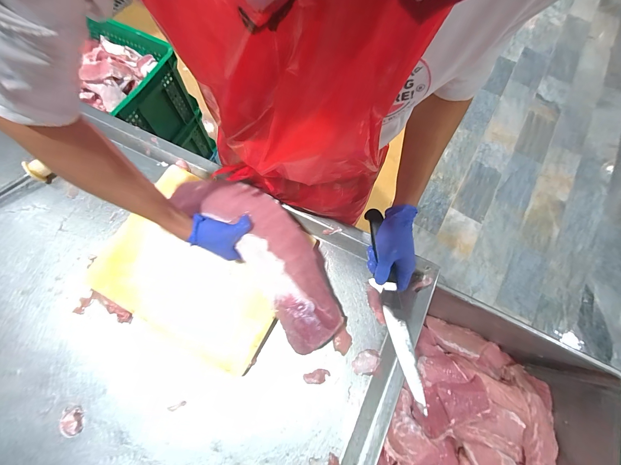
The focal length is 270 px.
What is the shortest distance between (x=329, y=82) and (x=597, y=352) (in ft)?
6.832

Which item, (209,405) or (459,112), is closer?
(459,112)

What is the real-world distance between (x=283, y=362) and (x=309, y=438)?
132mm

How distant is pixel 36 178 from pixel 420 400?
35.26 inches

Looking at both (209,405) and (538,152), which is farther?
(538,152)

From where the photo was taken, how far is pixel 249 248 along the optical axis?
482 mm

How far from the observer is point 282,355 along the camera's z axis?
52.4cm

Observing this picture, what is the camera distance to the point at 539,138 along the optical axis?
184.9 cm

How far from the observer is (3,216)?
0.603 meters

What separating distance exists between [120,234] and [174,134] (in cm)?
62.0

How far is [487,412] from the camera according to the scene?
0.784m

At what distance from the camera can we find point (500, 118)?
189.5 cm

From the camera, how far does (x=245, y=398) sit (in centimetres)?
49.9

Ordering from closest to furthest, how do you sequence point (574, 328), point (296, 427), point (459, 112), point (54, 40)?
point (54, 40), point (459, 112), point (296, 427), point (574, 328)

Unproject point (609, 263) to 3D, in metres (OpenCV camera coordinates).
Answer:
(1.808, 0.190, 1.628)

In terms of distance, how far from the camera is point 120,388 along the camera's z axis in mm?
500

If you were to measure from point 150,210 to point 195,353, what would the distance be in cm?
29.1

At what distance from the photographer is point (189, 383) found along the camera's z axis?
1.654ft

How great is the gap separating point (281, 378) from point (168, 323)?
0.246m

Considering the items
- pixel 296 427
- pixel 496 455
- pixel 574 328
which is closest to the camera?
pixel 296 427

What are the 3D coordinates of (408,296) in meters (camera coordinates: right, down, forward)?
(0.197, 0.128, 0.542)

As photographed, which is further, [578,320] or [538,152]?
[538,152]

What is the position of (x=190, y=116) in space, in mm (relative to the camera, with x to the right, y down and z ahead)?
(-484, -469, 1089)
